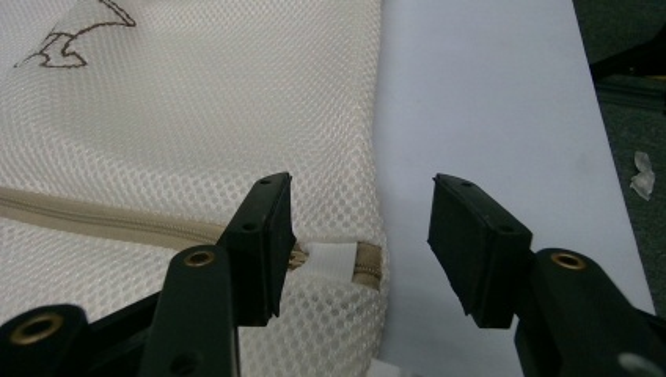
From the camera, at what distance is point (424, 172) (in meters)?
0.163

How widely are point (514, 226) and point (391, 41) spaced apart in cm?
17.1

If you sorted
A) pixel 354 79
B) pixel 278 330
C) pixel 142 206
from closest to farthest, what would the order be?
pixel 278 330, pixel 142 206, pixel 354 79

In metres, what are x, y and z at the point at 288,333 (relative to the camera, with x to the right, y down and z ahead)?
(-0.015, 0.051, 0.118)

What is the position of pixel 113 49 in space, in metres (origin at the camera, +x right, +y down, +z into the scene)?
(-0.134, -0.085, 0.207)

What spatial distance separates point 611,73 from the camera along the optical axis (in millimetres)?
1099

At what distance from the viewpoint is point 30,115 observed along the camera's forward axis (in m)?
0.171

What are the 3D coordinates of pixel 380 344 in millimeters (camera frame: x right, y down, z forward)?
(18, 58, 125)

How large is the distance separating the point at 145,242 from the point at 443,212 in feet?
0.401

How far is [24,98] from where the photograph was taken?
0.176 meters

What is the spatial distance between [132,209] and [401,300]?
123mm

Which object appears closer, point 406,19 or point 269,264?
point 269,264

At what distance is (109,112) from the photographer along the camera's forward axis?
18.0 centimetres

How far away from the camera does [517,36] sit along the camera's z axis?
0.690 ft

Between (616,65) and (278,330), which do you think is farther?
(616,65)

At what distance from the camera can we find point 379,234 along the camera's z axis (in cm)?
13.5

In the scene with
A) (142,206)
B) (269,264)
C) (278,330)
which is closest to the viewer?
(269,264)

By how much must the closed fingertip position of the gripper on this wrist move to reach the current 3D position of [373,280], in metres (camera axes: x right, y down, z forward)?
(0.006, 0.028, 0.014)

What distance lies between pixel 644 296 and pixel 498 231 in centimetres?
10.8

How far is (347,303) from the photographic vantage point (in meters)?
0.119

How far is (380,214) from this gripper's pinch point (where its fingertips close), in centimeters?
4.2

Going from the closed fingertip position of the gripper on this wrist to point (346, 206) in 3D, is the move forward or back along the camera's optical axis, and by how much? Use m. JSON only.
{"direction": "forward", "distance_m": 0.028}

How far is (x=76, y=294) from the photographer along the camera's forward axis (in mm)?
135

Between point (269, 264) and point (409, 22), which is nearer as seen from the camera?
point (269, 264)

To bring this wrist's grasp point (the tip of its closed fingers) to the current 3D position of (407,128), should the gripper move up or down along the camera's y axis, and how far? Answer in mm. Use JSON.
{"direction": "up", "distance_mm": 38}

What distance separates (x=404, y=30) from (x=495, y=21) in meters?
0.060
